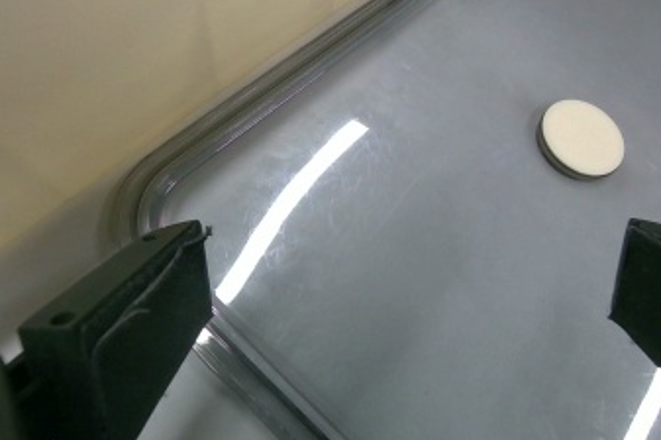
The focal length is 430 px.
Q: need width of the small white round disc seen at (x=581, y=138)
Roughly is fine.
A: ~35mm.
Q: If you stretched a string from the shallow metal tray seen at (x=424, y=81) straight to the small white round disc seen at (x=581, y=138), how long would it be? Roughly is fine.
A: ~67mm.
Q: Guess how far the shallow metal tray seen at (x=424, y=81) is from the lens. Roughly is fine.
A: ~172mm.
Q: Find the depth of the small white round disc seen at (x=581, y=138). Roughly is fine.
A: ~170mm.
